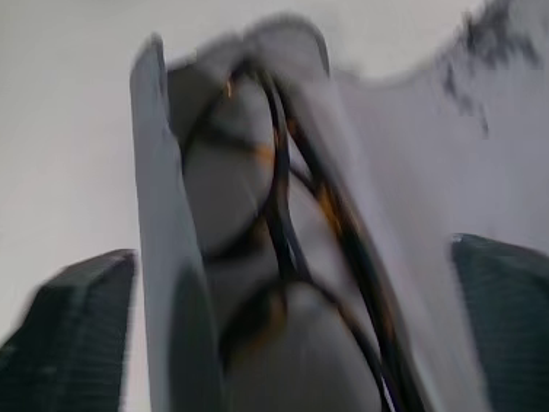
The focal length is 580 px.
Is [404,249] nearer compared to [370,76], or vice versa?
[404,249]

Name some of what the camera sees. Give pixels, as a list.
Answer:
- glasses (289, 364)

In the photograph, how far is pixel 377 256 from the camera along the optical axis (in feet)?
0.48

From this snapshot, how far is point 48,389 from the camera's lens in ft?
0.20

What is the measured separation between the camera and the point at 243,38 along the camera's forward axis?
0.673 feet

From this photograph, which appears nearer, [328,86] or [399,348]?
[399,348]

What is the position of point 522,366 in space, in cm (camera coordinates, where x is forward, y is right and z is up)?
(8.1, 3.4, -2.2)

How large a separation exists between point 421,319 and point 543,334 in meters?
0.06

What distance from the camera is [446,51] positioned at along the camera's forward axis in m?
0.19

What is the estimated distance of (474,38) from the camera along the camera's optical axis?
6.93 inches

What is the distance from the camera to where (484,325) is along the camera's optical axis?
9.5cm

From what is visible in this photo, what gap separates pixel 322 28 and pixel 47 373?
16.9 cm

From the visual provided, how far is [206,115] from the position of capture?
0.18m

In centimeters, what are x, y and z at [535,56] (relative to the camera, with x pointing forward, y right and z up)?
(16.3, 7.1, 4.1)

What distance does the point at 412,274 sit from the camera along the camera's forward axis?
0.14m

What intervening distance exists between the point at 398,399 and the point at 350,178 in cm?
6.1

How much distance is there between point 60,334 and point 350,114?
0.408ft

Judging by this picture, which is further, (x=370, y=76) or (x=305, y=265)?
(x=370, y=76)
